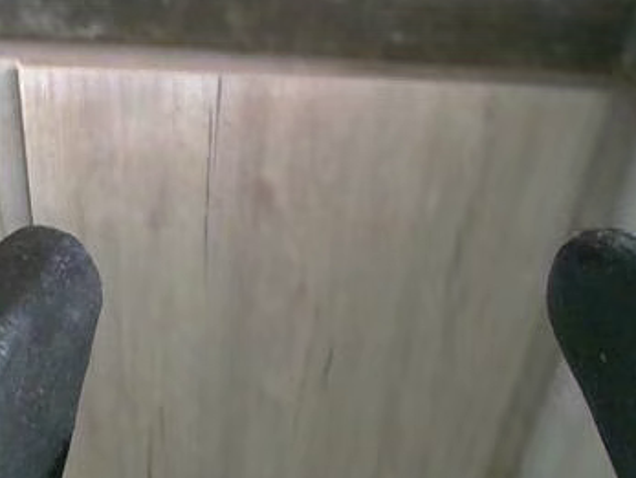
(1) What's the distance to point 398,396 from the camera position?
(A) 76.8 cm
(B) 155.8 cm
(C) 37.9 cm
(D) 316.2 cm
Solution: A
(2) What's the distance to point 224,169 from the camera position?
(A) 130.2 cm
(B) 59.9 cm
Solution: B
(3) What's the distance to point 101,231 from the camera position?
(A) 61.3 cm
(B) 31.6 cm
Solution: A
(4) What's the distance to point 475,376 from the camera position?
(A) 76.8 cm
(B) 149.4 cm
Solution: A
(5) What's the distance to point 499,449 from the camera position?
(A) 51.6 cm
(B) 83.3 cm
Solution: B
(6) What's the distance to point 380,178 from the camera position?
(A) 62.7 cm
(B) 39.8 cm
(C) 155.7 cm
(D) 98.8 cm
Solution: A
